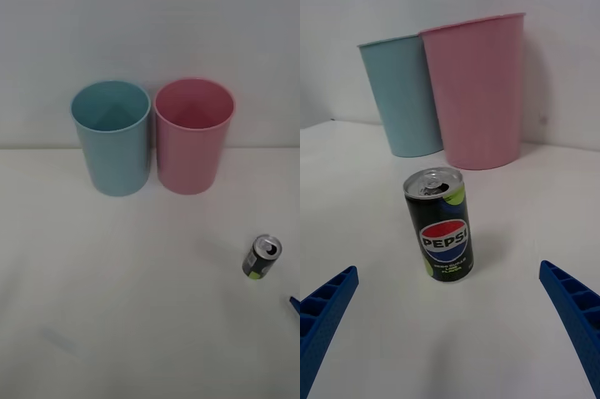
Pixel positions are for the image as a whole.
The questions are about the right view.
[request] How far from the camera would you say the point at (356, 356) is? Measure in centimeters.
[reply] 19.6 centimeters
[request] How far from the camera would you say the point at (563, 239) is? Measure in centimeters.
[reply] 27.1 centimeters
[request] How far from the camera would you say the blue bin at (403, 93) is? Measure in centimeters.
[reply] 46.8 centimeters
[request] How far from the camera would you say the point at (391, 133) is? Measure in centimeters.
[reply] 52.9 centimeters
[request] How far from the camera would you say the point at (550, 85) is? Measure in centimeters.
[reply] 43.8 centimeters
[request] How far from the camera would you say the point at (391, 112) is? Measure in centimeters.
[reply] 49.6 centimeters
